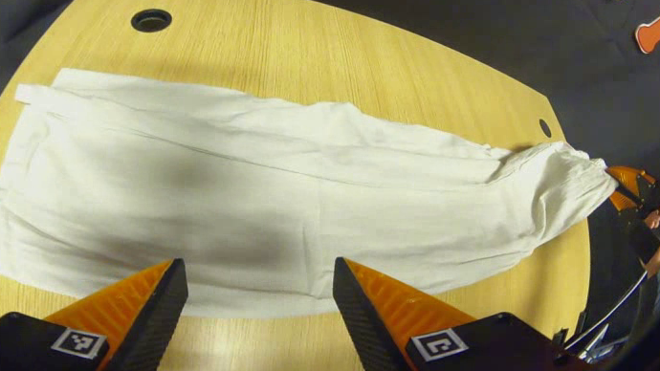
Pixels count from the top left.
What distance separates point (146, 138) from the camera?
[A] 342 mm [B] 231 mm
B
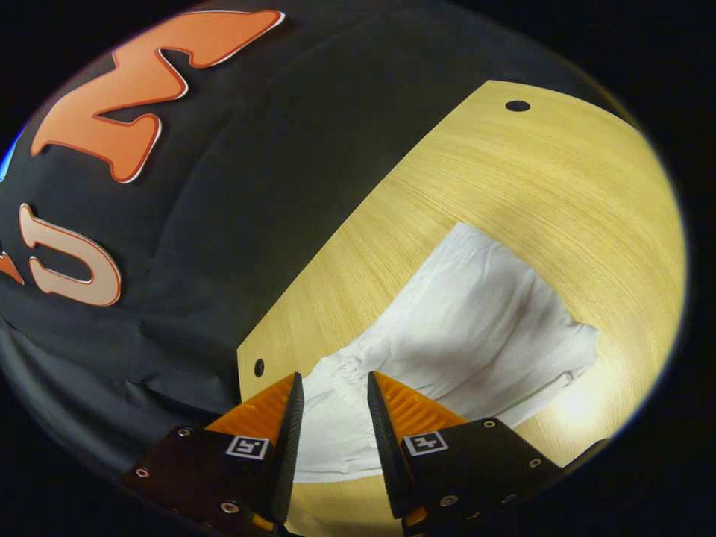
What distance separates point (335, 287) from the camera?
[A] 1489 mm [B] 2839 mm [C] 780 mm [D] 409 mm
D
